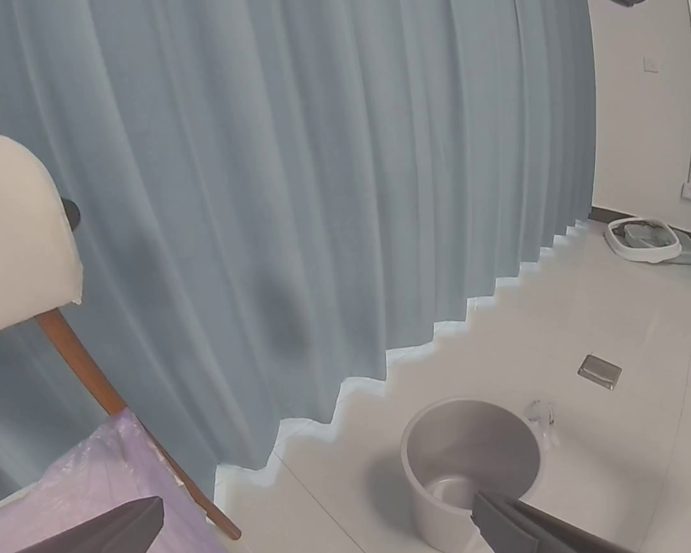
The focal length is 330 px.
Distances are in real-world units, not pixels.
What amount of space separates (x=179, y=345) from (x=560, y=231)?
1.807 metres

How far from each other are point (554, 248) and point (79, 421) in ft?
6.578

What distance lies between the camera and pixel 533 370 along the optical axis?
90.3 cm

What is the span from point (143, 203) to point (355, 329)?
0.557m

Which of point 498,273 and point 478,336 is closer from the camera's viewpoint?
point 478,336

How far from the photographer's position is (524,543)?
0.059m

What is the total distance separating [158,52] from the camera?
16.25 inches

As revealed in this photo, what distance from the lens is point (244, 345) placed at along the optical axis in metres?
0.634

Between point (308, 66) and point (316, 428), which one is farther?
point (316, 428)

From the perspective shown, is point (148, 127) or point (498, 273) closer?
point (148, 127)

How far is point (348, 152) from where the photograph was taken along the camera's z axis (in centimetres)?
65.1

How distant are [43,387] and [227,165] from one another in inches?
18.74

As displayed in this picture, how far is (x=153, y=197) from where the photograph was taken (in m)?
0.418

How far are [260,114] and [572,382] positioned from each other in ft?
3.301

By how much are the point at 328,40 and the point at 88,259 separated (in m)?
0.552

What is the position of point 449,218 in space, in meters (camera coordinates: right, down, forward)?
(0.295, -0.168, 0.945)

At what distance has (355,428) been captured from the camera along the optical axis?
2.627 feet

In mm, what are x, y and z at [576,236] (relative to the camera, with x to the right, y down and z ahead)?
(1327, -270, 1737)

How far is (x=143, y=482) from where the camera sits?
21.5 cm

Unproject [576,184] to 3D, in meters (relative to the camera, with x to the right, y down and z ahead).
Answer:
(1.215, -0.523, 1.579)

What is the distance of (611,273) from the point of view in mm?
1329

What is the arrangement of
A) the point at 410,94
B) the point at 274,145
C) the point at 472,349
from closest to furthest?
the point at 274,145 → the point at 410,94 → the point at 472,349

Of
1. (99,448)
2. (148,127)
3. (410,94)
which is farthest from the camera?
(410,94)
